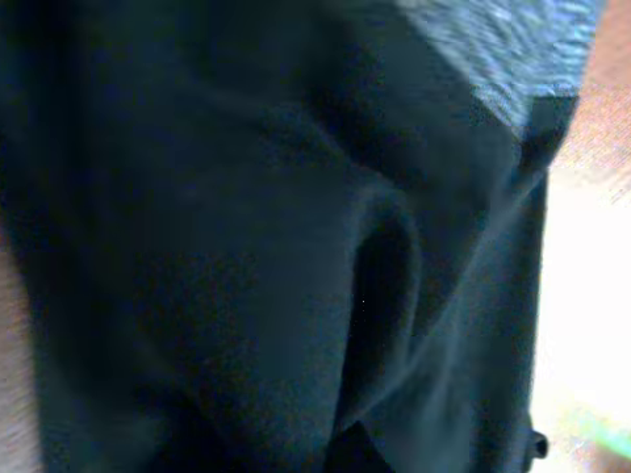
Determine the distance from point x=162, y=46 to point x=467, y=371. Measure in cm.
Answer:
Looks like 17.6 centimeters.
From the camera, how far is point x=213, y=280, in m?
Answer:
It's about 0.103 meters away.
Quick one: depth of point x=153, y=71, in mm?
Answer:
That's 90 millimeters.
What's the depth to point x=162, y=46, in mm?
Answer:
91 millimeters.
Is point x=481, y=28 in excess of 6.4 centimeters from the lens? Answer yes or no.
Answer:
Yes
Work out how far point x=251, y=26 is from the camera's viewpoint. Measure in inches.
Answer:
Somewhere near 4.1 inches.
